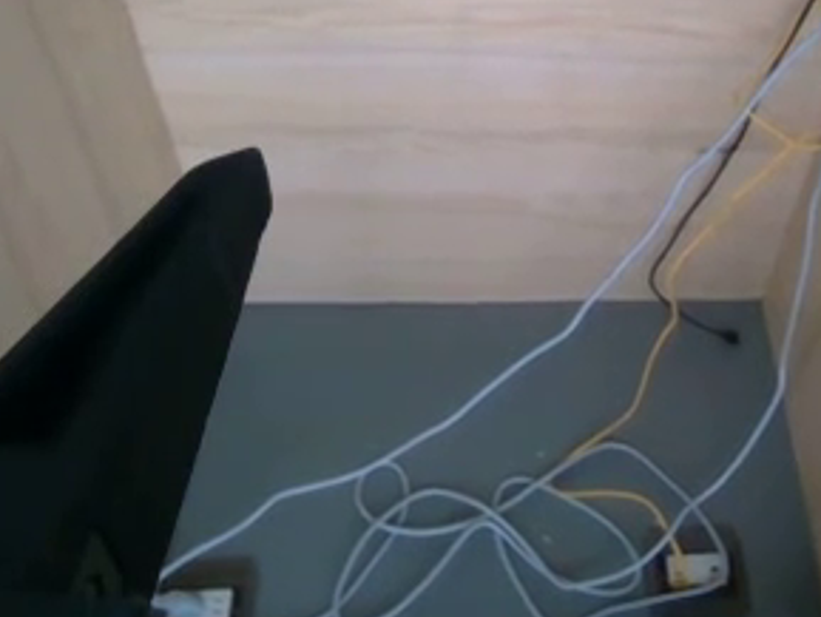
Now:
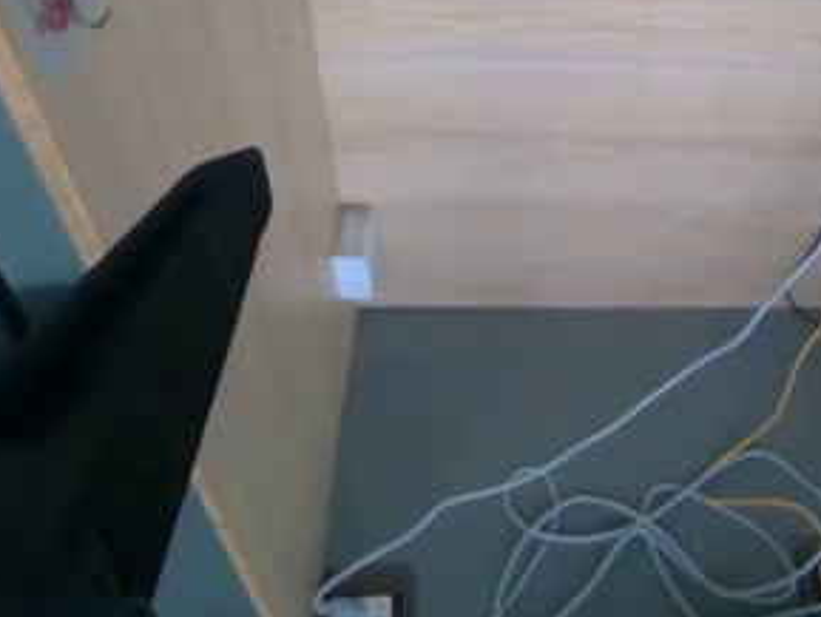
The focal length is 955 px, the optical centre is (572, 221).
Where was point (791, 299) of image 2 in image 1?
[656, 292]
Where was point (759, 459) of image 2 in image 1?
[616, 451]
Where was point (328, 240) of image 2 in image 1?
hidden
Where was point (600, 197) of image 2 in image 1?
[452, 190]
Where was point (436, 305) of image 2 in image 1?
[307, 299]
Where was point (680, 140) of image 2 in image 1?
[520, 132]
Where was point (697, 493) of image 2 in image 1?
[549, 485]
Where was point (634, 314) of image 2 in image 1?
[505, 308]
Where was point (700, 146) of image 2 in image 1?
[541, 137]
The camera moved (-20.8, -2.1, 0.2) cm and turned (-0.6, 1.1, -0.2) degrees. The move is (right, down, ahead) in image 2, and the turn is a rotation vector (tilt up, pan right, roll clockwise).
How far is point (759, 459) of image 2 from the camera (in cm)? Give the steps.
Match in image 1: (616, 451)
Lens distortion: small
Without the rotation = (616, 451) rotated by (0.6, -1.1, 0.2) degrees = (597, 440)
Shift in x = 597 − 759 = -162 px
Pixels from centre = 597 − 572 = 25 px
Depth = (focal length × move right − pixels from centre × move ahead) ÷ shift = (955 × (-20.8) − 25 × 0.2) ÷ (-162) = (-19864 − 5) ÷ (-162) = -19869 ÷ (-162) = 122.6 cm
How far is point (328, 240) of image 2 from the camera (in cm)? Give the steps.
Match in image 1: hidden, so can't triangulate
Estimated depth ≈ 106.7 cm
